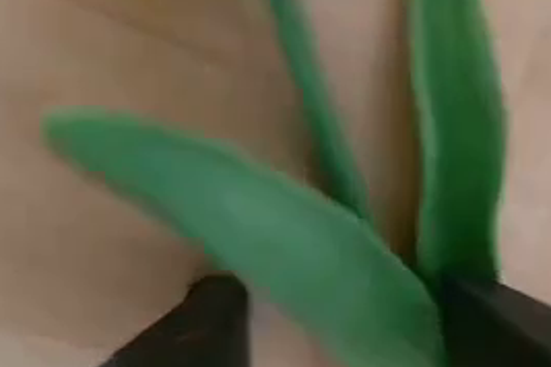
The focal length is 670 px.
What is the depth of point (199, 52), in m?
0.080
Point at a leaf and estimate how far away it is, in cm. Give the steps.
Pixel: (296, 244)
Endpoints: (251, 286), (319, 195)
Size in pixels = √((319 - 251)² + (286 - 195)²) = 114 px
Physical size ≈ 1.5 cm
Depth = focal length · physical size / size in pixels = 670 · 1.5 / 114 = 8.8 cm
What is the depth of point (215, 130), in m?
0.084
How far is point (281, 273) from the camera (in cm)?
8.8
